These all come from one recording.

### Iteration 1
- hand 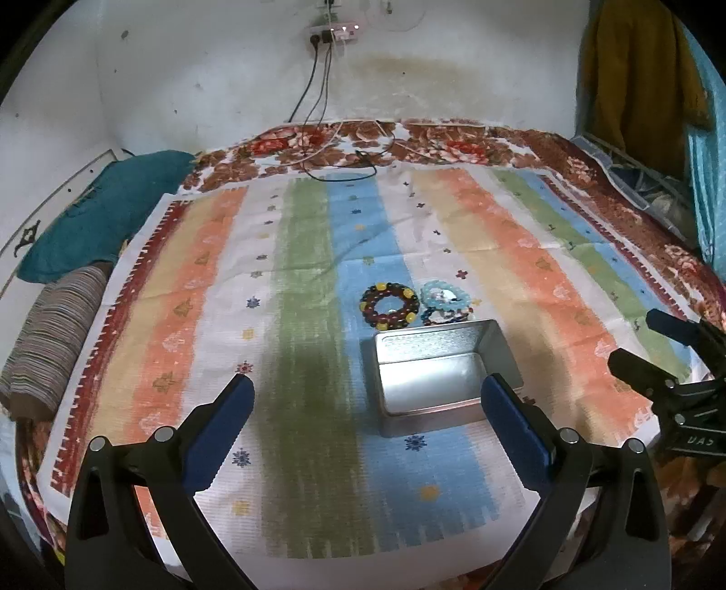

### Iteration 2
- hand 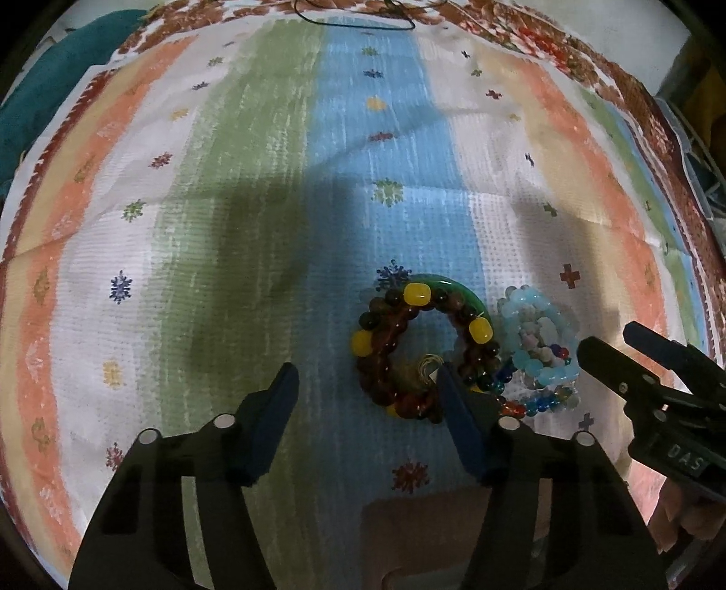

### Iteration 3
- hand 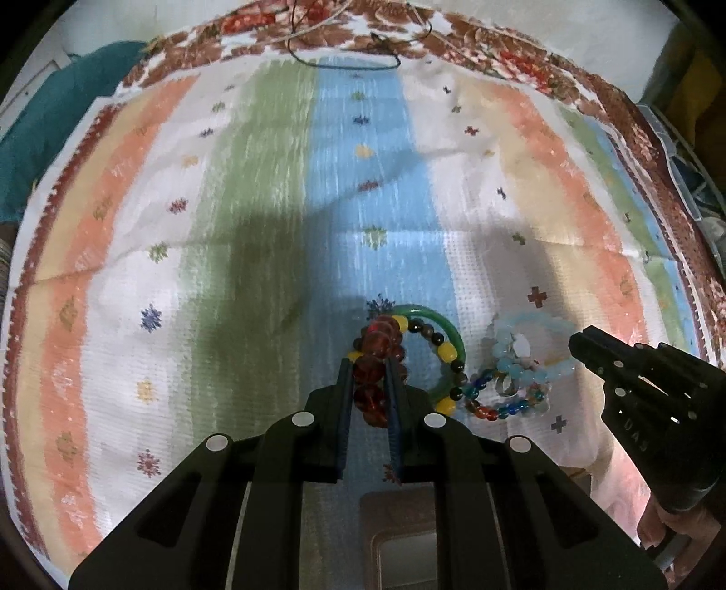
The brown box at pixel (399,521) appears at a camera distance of 147 mm.
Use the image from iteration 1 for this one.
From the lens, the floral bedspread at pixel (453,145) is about 827 mm away.
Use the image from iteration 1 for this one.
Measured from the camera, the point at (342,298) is 405 mm away.
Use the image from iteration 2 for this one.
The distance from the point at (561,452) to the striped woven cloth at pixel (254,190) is 209 mm.
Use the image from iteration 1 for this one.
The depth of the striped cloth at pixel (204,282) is 428 mm.
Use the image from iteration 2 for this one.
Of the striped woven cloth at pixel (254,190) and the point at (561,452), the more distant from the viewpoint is the striped woven cloth at pixel (254,190).
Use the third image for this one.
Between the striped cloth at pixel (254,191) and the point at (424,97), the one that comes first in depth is the striped cloth at pixel (254,191).
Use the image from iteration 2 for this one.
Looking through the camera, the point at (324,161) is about 178 mm away.
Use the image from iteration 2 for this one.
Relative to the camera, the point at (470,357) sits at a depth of 145 mm.
